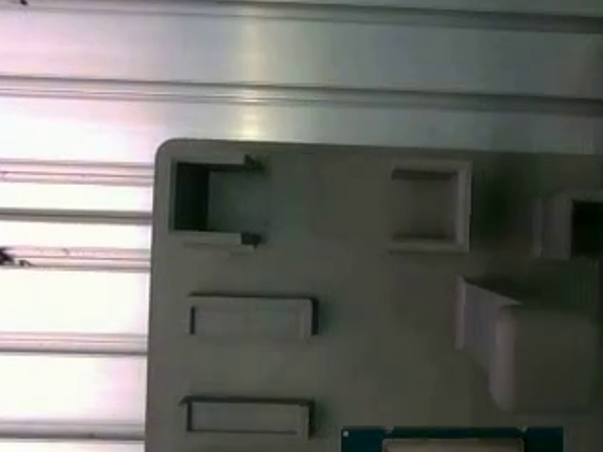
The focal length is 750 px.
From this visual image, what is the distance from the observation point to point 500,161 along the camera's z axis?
13.37 inches

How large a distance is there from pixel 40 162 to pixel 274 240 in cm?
11.5

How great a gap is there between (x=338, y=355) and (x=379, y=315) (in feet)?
0.086

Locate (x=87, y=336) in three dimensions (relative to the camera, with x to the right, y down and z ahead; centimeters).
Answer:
(-9.7, 5.1, 36.2)

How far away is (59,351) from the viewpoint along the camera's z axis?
1.192 ft

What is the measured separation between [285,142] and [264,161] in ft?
0.044

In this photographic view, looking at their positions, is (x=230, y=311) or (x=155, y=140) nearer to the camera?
(x=230, y=311)

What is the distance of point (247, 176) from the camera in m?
0.349

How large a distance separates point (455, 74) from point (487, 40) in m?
0.022

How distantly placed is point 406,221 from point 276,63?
0.096 meters

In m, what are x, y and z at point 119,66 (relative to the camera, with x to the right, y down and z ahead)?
(-0.083, -0.074, 0.361)

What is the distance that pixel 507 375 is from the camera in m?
0.204

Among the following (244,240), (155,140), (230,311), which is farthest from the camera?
(155,140)

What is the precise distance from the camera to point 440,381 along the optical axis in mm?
340

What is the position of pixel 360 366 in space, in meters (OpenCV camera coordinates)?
(0.028, 0.065, 0.344)

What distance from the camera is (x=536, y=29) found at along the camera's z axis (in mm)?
343

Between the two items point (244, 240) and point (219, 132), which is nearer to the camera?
point (244, 240)

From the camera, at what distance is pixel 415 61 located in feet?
1.141

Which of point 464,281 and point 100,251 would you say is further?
point 100,251

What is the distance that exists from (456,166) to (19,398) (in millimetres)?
228

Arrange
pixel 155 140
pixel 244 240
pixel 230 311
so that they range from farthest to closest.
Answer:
pixel 155 140
pixel 230 311
pixel 244 240

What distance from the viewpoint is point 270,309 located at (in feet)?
1.103

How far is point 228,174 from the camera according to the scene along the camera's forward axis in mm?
350
